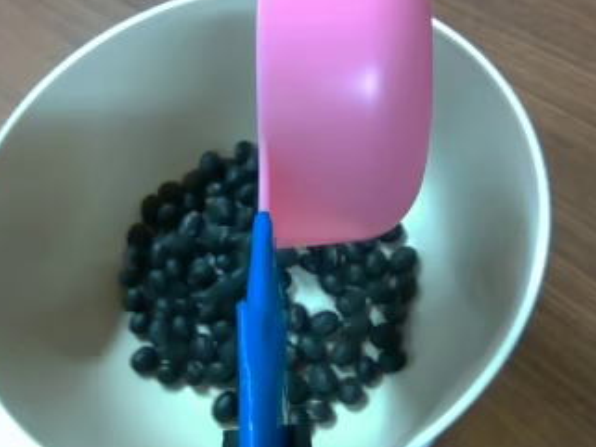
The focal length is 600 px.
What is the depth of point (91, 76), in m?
0.209
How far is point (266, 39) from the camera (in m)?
0.118
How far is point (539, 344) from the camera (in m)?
0.236
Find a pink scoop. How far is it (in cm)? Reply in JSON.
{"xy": [344, 23], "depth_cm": 11.6}
